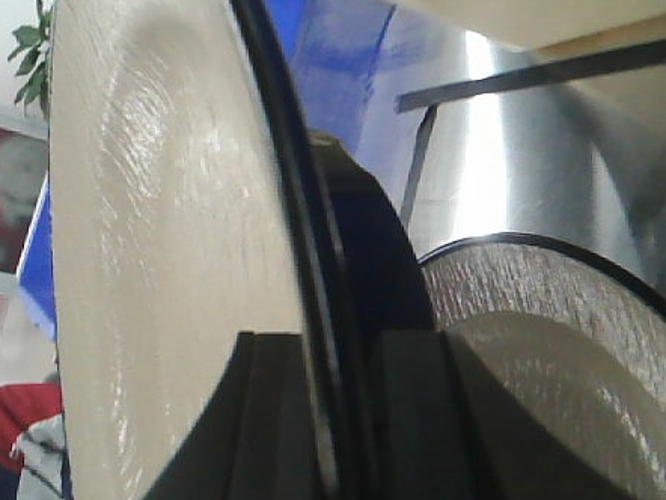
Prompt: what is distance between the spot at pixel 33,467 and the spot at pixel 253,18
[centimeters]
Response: 134.7 centimetres

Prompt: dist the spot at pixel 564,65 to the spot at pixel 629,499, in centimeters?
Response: 39.7 centimetres

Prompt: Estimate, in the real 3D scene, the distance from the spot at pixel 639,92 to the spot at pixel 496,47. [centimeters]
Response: 14.3 centimetres

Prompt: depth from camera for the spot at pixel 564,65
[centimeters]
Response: 43.3 centimetres

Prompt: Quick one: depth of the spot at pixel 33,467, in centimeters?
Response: 129.6 centimetres

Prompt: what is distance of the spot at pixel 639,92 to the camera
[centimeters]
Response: 37.9 centimetres

